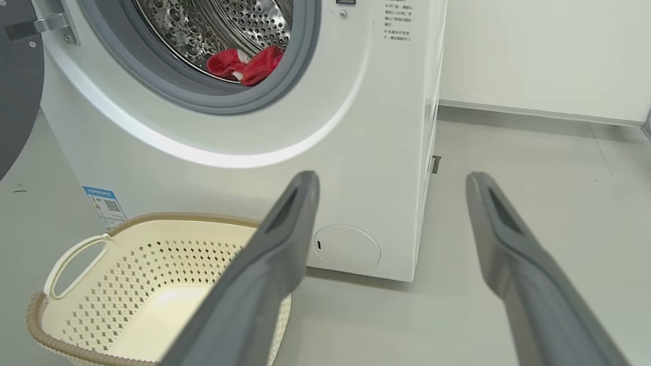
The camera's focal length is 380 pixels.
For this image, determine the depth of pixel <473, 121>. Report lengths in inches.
Depth: 40.9 in.
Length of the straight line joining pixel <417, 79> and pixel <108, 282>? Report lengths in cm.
That's roughly 49.3 cm.
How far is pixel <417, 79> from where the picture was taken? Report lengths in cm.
I'd say 38.3 cm.
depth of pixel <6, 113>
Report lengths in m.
Pixel <6, 113> sits about 0.465 m away.
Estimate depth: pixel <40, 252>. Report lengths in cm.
Roughly 75.1 cm from the viewpoint.
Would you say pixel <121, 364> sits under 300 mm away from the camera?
No.
